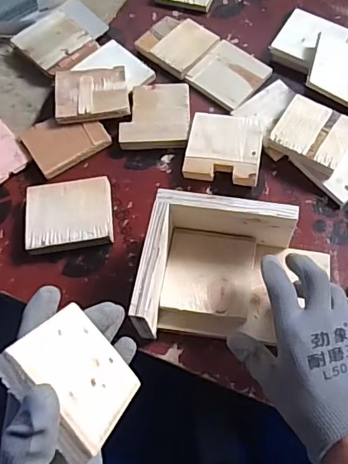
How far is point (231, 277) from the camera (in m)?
0.437
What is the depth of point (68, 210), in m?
0.535
